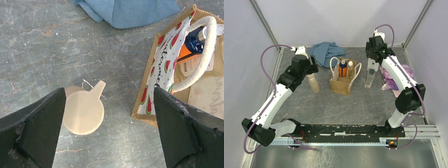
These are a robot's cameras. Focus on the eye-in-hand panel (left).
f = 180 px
Q1. How far do the arm's fingertips sit from the bag at (157, 75) in centimeters? No need to be exact. Format: JSON
A1. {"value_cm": 24}

Q2. Is the robot's tool lined up with the beige pump bottle at (83, 112), allowing 3 cm of error? Format: JSON
A2. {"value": false}

Q3. What forward distance along the gripper's pointing direction separates the fingertips from the beige pump bottle at (83, 112) in centimeters? No need to be exact. Format: JSON
A3. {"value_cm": 1}

